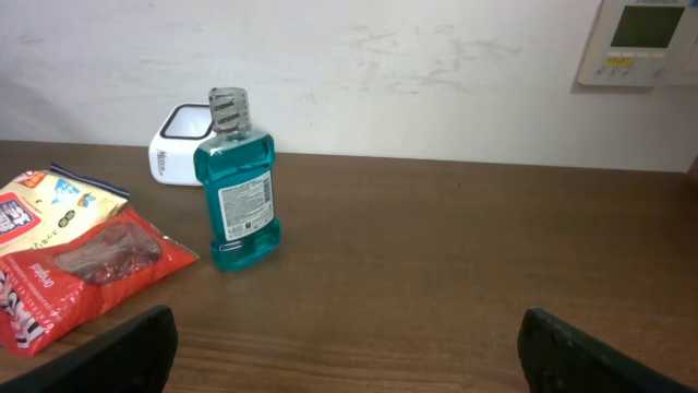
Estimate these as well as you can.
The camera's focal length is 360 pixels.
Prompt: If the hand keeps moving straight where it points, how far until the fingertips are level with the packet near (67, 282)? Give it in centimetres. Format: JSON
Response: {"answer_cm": 15.5}

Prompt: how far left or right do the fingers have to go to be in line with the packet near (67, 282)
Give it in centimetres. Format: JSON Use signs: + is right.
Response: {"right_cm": -22.7}

